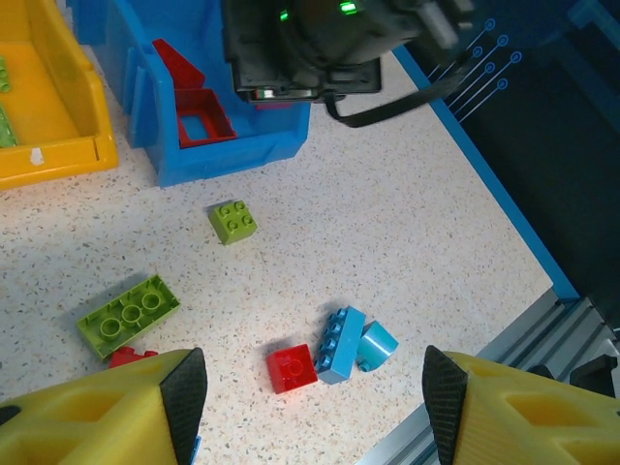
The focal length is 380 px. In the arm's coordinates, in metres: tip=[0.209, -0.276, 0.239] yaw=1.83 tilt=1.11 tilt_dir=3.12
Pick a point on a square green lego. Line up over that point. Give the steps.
Square green lego: pixel (233, 220)
Where the gripper would land: (162, 433)
Error right in the picture ≈ 0.025 m
Error up in the picture ≈ 0.176 m
Picture right, in the arm's axes = (cos(yaw), sin(yaw)) = (cos(1.83), sin(1.83)) = (-0.256, 0.967)
Picture up, in the arm's axes = (-sin(yaw), cos(yaw)) = (-0.967, -0.256)
Move = error right × picture right + error up × picture up = 0.025 × (-0.256, 0.967) + 0.176 × (-0.967, -0.256) = (-0.177, -0.021) m
Goal = tip + move = (0.209, -0.276) + (-0.177, -0.021) = (0.032, -0.297) m
Distance to move = √((-0.177)² + (-0.021)²) = 0.178 m
Lined up to begin with (within 0.02 m)? 0.178 ≥ 0.02, so no
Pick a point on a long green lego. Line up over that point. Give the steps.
Long green lego: pixel (128, 315)
Where the gripper would land: (162, 433)
Error right in the picture ≈ -0.041 m
Error up in the picture ≈ 0.074 m
Picture right, in the arm's axes = (cos(yaw), sin(yaw)) = (cos(1.83), sin(1.83)) = (-0.256, 0.967)
Picture up, in the arm's axes = (-sin(yaw), cos(yaw)) = (-0.967, -0.256)
Move = error right × picture right + error up × picture up = -0.041 × (-0.256, 0.967) + 0.074 × (-0.967, -0.256) = (-0.061, -0.059) m
Goal = tip + move = (0.209, -0.276) + (-0.061, -0.059) = (0.148, -0.335) m
Distance to move = √((-0.061)² + (-0.059)²) = 0.085 m
Lined up to begin with (within 0.02 m)? 0.085 ≥ 0.02, so no
